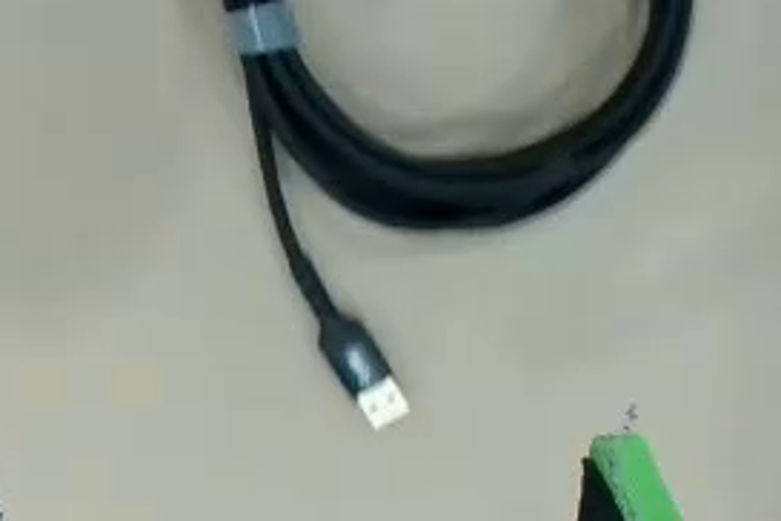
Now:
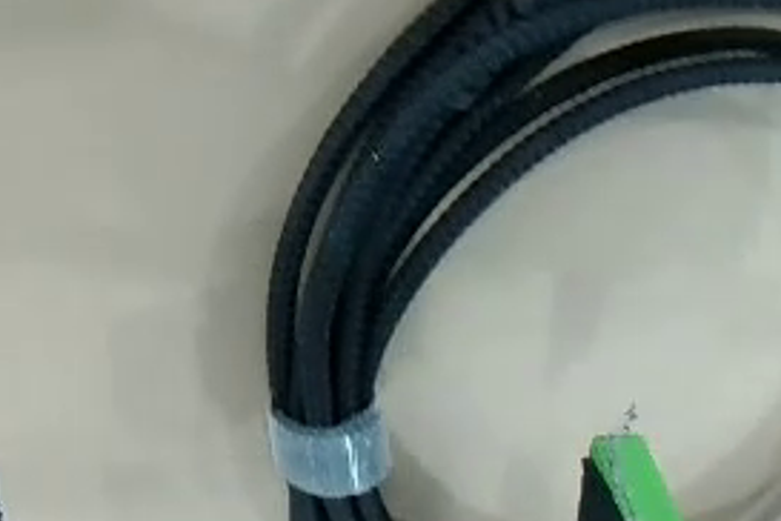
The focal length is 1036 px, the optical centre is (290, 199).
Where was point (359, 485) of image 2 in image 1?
[285, 46]
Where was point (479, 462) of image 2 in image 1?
[363, 60]
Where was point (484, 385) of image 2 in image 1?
[355, 3]
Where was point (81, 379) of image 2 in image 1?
[109, 20]
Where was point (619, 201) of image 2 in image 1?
out of view
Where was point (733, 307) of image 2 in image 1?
out of view
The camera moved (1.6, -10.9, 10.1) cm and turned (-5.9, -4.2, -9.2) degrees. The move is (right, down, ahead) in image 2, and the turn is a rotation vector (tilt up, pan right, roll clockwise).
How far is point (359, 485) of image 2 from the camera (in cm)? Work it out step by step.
In image 1: (285, 46)
Lens distortion: small
With the camera's turn undone = (285, 46) rotated by (5.9, 4.2, 9.2) degrees = (395, -58)
Parallax in y = -58 − 485 = -543 px
Pixels from centre = -58 − 199 = -257 px
Depth = (focal length × move down − pixels from centre × move ahead) ÷ parallax = (1036 × (-10.9) − (-257) × 10.1) ÷ (-543) = (-11292.4 − (-2595.7)) ÷ (-543) = -8696.7 ÷ (-543) = 16.0 cm
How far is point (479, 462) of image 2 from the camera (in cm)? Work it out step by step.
In image 1: (363, 60)
Lens distortion: too large to triangulate
Depth by eye ≈ 17.9 cm
